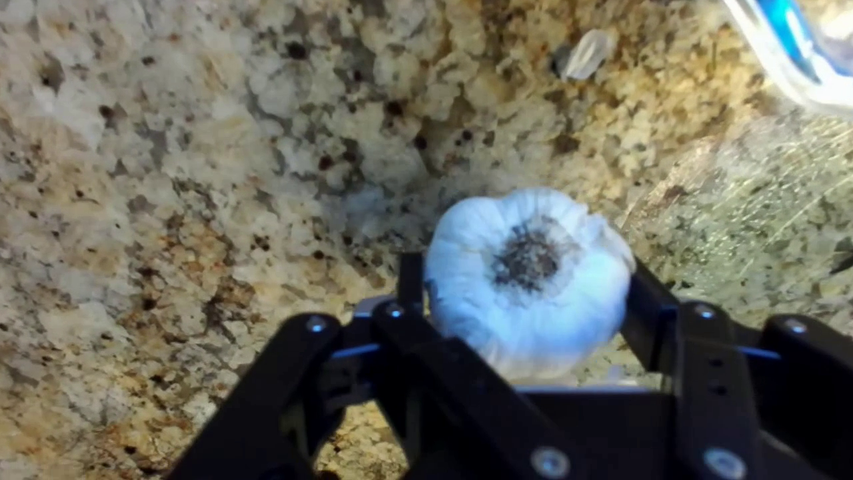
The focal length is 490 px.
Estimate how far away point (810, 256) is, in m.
0.192
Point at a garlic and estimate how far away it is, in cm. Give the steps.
Position in the image: (531, 264)
Edges: (441, 217), (610, 338)
Apparent span = √((610 − 441)² + (338 − 217)²) = 208 px
Real span ≈ 6.4 cm
Depth = focal length × real span ÷ apparent span = 490 × 6.4 ÷ 208 = 15.1 cm
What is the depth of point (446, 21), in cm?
15.8
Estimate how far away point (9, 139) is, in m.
0.185
